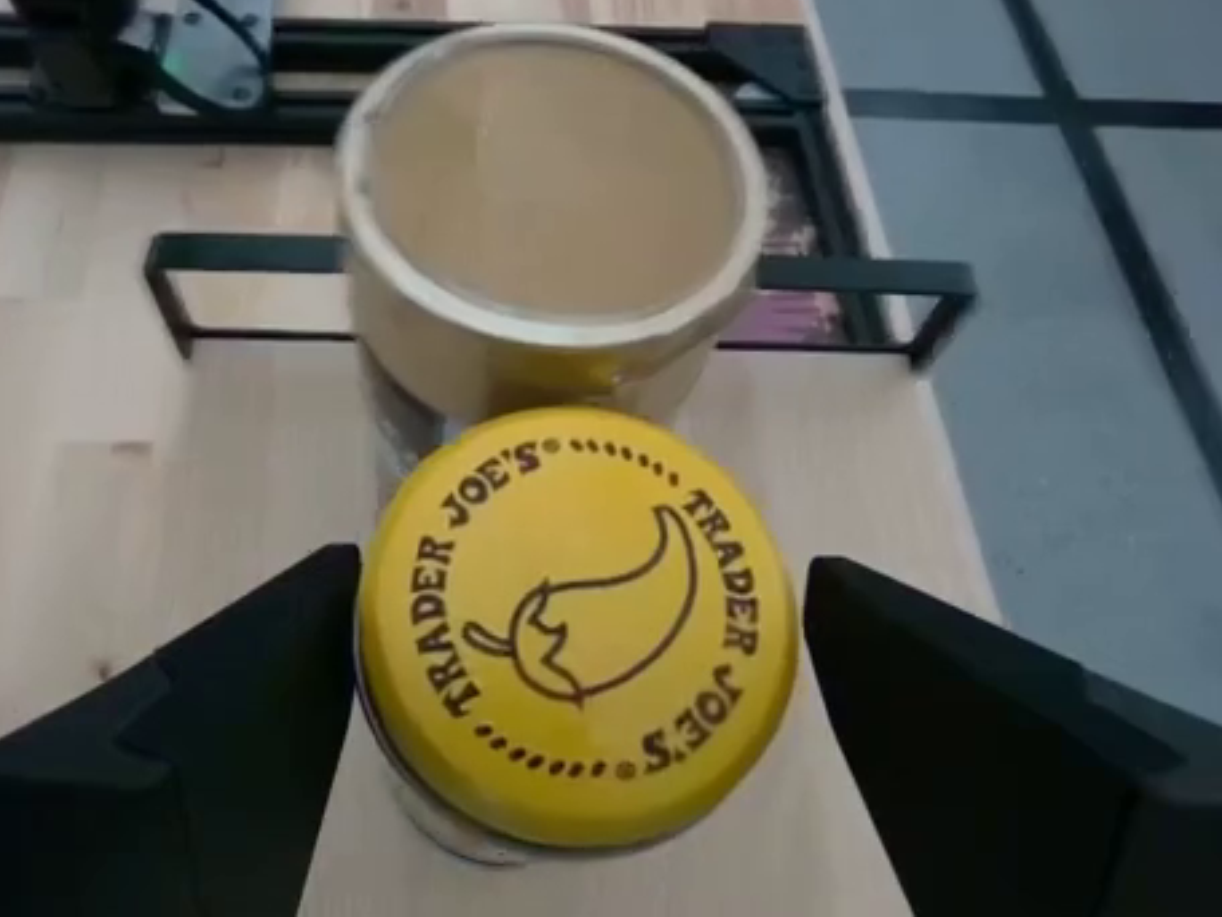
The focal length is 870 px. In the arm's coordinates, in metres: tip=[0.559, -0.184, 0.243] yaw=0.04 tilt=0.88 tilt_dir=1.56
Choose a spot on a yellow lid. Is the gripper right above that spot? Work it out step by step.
Yellow lid: pixel (577, 604)
Spot straight below the gripper: (591, 589)
Error right in the picture: about -0.004 m
Error up in the picture: about -0.009 m
Picture right, in the arm's axes = (cos(yaw), sin(yaw)) = (cos(0.04), sin(0.04)) = (0.999, 0.040)
Picture up, in the arm's axes = (-sin(yaw), cos(yaw)) = (-0.040, 0.999)
Move = error right * picture right + error up * picture up = -0.004 * (0.999, 0.040) + (-0.009) * (-0.040, 0.999) = (-0.004, -0.009) m
Target = tip + move = (0.559, -0.184) + (-0.004, -0.009) = (0.555, -0.193) m
Length of the move = sqrt((-0.004)^2 + (-0.009)^2) = 0.010 m
Lined up (within 0.02 m)? 0.010 < 0.02, so yes
